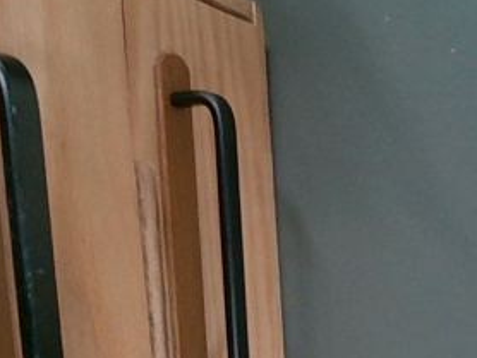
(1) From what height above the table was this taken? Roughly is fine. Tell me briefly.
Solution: The lens's height over the table is 0.44 metres.
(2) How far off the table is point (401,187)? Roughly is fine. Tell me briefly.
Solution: Relative to the table, the height of point (401,187) is 0.00 metres.
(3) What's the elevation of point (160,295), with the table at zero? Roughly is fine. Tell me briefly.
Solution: Measured up from the table, point (160,295) is at 0.16 metres.
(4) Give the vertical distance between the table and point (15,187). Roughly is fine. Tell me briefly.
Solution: Point (15,187) is 0.29 metres above the table.
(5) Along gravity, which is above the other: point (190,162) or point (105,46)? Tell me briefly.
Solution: Of point (190,162) and point (105,46), point (105,46) is higher.
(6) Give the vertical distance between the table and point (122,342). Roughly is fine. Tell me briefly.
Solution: Point (122,342) is 0.20 metres above the table.
